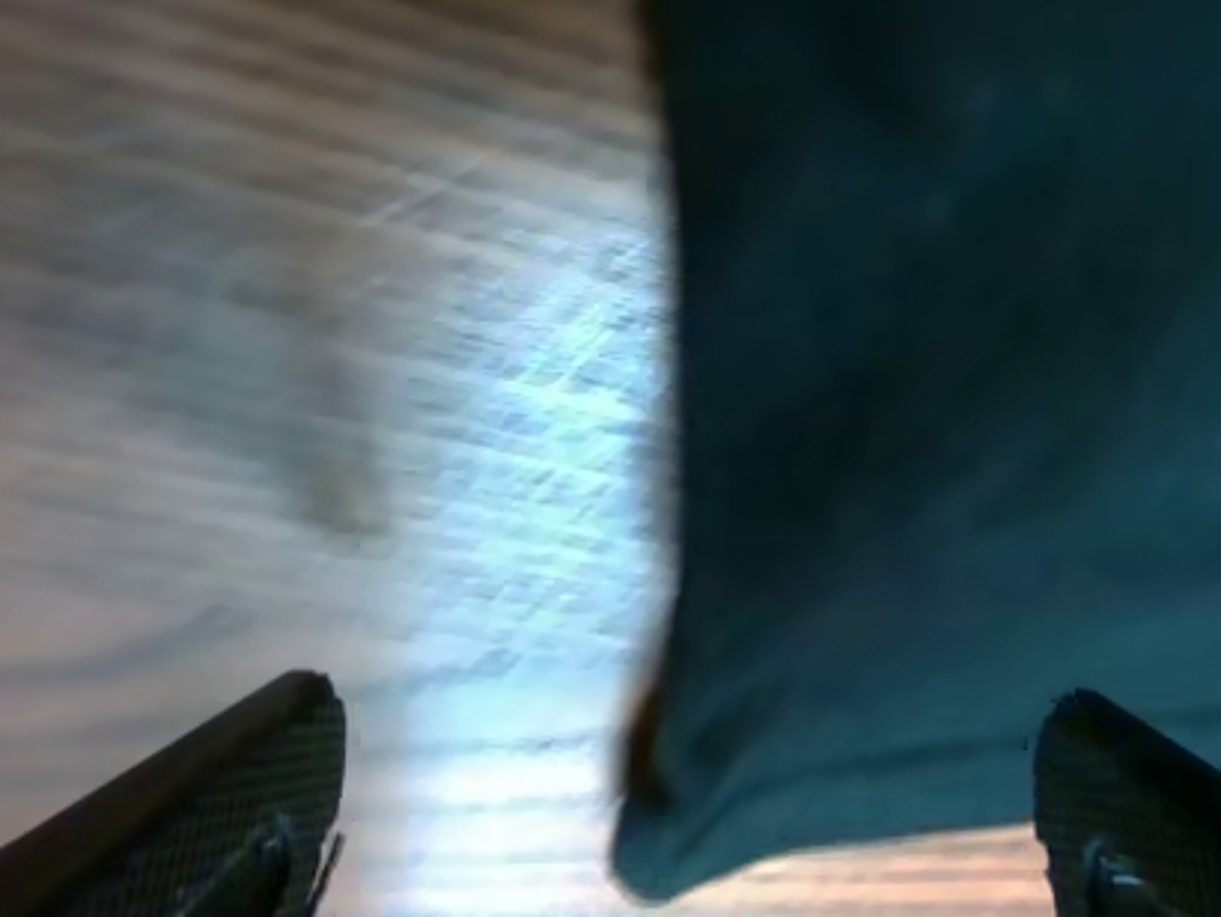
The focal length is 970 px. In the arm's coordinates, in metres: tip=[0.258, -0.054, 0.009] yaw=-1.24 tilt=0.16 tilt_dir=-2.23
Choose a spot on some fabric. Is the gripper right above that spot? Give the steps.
Fabric: at (1159, 123)
Where the gripper would land: (674, 574)
Gap right in the picture ≈ 0.043 m
Gap up in the picture ≈ 0.053 m
Picture right, in the arm's axes = (cos(yaw), sin(yaw)) = (cos(-1.24), sin(-1.24)) = (0.325, -0.946)
Picture up, in the arm's axes = (-sin(yaw), cos(yaw)) = (0.946, 0.325)
Move = gap right * picture right + gap up * picture up = 0.043 * (0.325, -0.946) + 0.053 * (0.946, 0.325) = (0.064, -0.023) m
Target = tip + move = (0.258, -0.054) + (0.064, -0.023) = (0.322, -0.077) m
Length of the move = sqrt(0.064^2 + (-0.023)^2) = 0.068 m
Lined up (within 0.02 m)? 0.068 >= 0.02, so no
